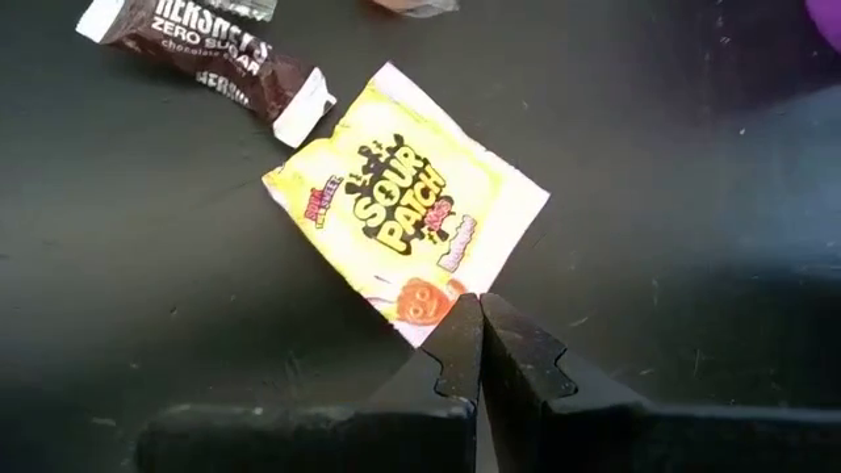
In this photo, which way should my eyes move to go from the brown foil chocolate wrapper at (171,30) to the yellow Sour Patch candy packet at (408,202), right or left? right
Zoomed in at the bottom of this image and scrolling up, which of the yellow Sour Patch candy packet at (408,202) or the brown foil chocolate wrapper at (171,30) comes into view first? the yellow Sour Patch candy packet
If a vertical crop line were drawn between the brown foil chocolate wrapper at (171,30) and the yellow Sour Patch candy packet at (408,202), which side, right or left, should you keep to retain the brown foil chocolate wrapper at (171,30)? left
